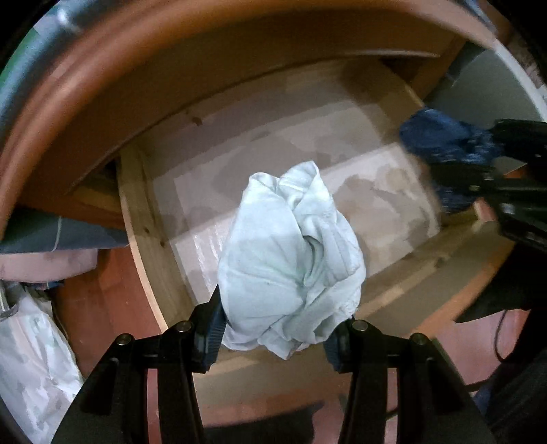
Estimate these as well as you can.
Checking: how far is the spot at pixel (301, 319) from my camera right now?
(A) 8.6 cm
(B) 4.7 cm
A
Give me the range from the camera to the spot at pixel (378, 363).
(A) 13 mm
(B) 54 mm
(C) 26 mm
B
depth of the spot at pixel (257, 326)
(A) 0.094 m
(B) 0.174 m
A
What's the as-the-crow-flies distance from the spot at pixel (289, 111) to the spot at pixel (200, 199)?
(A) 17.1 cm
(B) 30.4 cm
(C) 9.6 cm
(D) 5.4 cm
A
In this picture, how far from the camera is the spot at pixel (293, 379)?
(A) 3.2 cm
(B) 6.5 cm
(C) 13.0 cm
C
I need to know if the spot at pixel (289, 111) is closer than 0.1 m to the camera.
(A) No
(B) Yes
A
